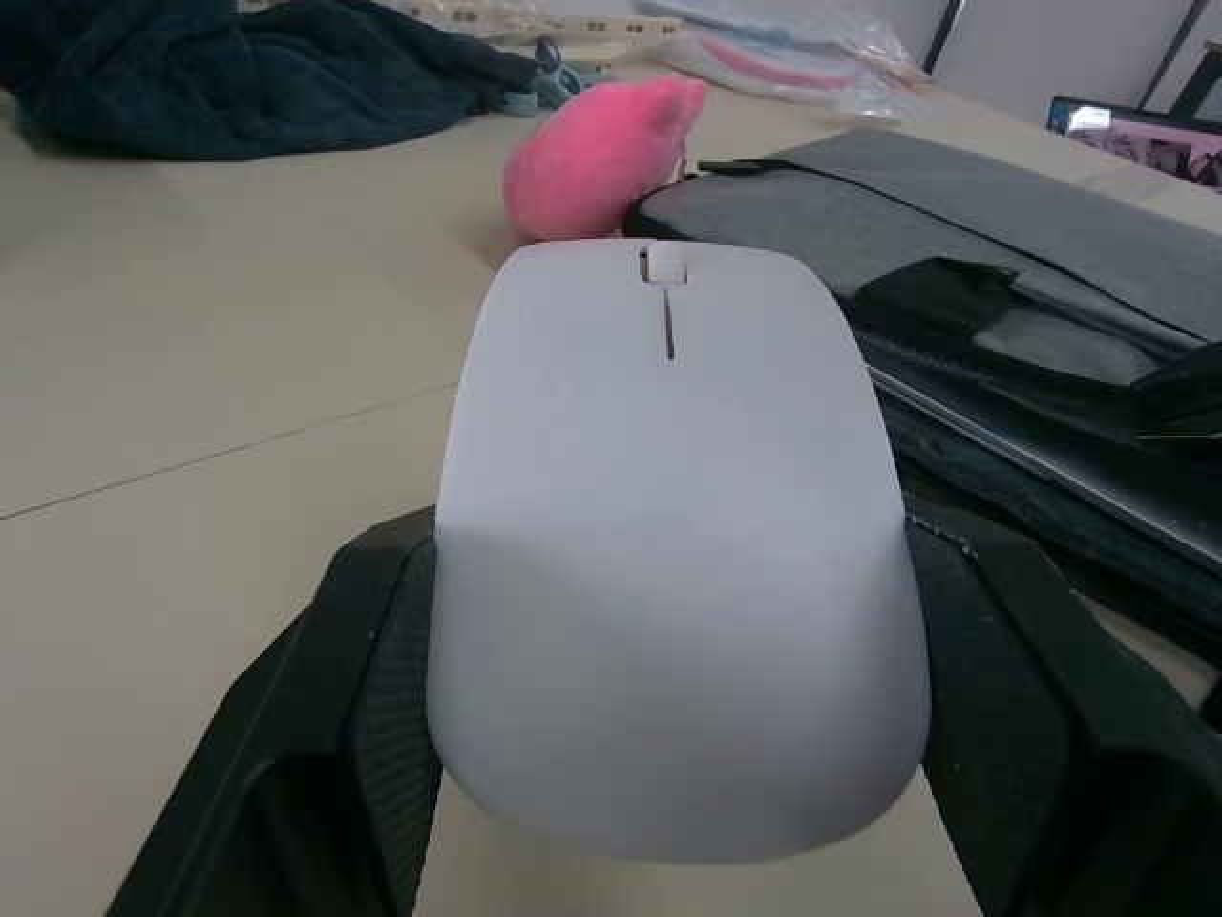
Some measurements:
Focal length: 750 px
[request] From this photo, how wide is the white mouse seen at (676, 654), in m?
[reply] about 0.052m
[request] How far from the camera would you say the white mouse seen at (676, 654) is, in m?
[reply] about 0.075m
